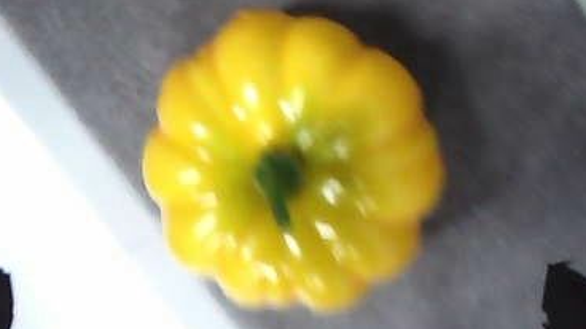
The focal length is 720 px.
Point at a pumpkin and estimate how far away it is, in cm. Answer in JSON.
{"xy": [295, 159], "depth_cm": 17.7}
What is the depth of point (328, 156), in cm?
17.6
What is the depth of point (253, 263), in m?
0.179
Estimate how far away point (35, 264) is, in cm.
25.5
